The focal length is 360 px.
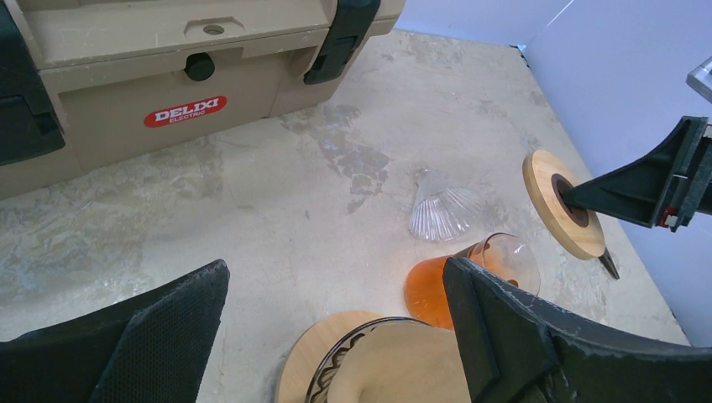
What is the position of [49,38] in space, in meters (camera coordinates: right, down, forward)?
(-0.167, -0.089, 0.190)

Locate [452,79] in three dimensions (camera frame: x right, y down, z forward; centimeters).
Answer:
(17.1, -23.4, 67.2)

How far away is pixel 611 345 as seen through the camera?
0.203ft

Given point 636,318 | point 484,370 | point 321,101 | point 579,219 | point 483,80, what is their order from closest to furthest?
1. point 484,370
2. point 579,219
3. point 321,101
4. point 636,318
5. point 483,80

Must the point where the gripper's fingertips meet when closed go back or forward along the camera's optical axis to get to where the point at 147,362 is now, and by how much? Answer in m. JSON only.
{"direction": "back", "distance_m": 0.061}

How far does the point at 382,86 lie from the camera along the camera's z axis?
57.5cm

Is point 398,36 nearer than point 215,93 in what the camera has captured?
No

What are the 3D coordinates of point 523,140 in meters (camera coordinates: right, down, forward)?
(0.309, -0.122, 0.685)

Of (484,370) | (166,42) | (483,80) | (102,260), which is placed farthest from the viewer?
(483,80)

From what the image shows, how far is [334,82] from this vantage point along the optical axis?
0.456 metres

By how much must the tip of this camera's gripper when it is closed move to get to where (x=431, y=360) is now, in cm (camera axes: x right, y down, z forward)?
(4.5, 5.8, 4.1)

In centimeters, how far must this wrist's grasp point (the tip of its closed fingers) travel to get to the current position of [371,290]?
27.4

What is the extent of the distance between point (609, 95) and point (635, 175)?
534mm

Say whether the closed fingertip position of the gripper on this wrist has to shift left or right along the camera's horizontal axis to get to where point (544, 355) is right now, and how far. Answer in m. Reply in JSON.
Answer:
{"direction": "right", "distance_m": 0.046}

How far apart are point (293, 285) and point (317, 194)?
0.377 feet

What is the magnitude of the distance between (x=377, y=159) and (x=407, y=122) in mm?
103

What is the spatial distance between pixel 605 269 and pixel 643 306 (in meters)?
0.093

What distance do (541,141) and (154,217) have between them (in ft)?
2.226

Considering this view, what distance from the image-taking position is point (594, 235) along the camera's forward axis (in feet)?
1.148

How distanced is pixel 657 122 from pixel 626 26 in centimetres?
20.1

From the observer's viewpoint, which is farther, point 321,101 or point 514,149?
point 514,149

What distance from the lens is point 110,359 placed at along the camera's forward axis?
0.073m

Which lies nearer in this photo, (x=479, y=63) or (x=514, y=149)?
(x=514, y=149)

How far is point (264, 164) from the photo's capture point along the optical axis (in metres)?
0.423

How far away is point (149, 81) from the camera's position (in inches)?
10.58

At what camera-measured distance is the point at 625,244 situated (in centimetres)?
68.2

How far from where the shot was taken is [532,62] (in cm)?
88.2
